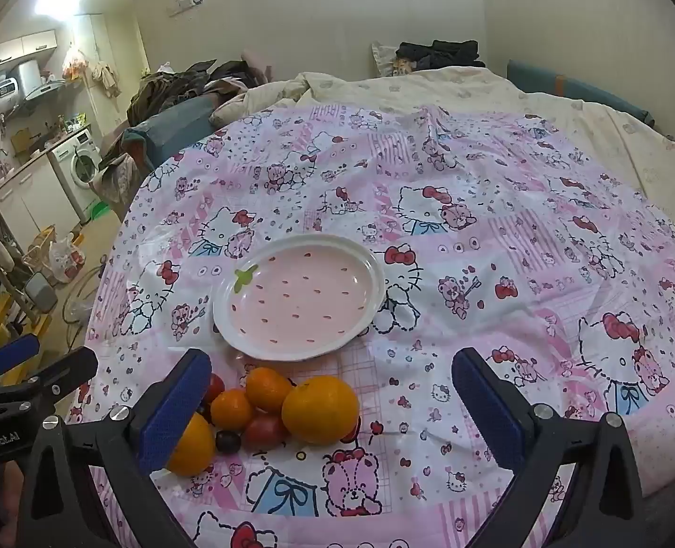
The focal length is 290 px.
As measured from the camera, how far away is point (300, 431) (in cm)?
19.9

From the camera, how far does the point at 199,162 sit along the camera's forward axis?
55.7 cm

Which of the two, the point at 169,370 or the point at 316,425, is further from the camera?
the point at 169,370

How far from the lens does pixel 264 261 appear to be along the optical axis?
0.385 meters

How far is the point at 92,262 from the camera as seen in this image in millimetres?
1422

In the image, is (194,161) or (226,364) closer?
(226,364)

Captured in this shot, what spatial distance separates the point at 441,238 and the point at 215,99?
0.894 meters

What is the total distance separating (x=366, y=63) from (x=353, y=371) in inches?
65.83

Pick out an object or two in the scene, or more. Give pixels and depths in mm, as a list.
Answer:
- cream quilt (438, 91): 986 mm
- empty pink strawberry plate (299, 295): 351 mm

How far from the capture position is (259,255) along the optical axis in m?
0.384

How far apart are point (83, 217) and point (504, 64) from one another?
3.405 metres

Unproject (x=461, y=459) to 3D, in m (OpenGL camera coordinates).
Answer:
(0.096, -0.144, -0.177)

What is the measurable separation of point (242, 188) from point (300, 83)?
70.3 centimetres

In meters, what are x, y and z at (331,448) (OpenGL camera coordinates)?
(-0.005, -0.143, -0.209)

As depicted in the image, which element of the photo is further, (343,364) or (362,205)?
(362,205)

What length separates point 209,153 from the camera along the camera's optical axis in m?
0.578

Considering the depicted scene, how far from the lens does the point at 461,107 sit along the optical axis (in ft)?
2.751

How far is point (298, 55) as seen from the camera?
4.122 ft
